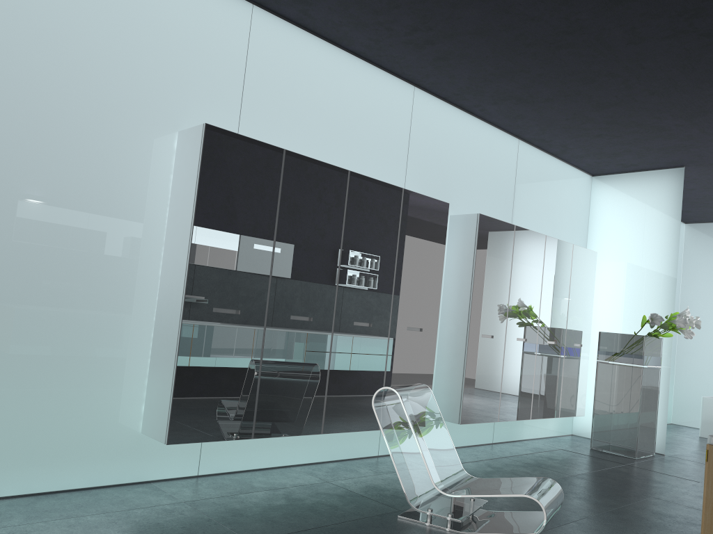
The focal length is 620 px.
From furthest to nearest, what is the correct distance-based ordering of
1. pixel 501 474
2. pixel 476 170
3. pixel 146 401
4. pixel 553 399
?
pixel 553 399 → pixel 476 170 → pixel 501 474 → pixel 146 401

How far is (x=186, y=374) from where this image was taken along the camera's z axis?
4.22 meters

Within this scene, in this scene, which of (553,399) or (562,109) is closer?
(562,109)

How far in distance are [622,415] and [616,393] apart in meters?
0.27

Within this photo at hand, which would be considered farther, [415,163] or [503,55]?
[415,163]

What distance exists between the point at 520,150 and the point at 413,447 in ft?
14.9

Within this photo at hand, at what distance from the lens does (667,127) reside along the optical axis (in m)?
6.82

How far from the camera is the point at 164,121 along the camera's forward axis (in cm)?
449

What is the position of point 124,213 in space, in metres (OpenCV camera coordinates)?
(-1.62, -0.47, 4.30)

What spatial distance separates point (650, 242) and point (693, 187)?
155 centimetres

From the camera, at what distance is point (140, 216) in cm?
439

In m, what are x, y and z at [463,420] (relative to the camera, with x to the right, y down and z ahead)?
(1.11, 1.45, 6.39)

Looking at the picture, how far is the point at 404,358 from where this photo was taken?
574cm

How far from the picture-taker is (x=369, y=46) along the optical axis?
558 cm

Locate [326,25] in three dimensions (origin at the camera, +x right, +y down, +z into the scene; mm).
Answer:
(-258, -2172, 5250)

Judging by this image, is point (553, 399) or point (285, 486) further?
point (553, 399)

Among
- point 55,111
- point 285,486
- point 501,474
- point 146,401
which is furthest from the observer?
point 501,474

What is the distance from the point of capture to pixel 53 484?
4.03 metres

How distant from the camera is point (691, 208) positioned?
10.5 meters

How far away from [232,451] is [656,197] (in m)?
6.61

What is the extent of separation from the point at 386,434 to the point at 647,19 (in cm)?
365

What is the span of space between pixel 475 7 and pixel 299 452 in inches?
155

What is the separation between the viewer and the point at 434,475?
165 inches
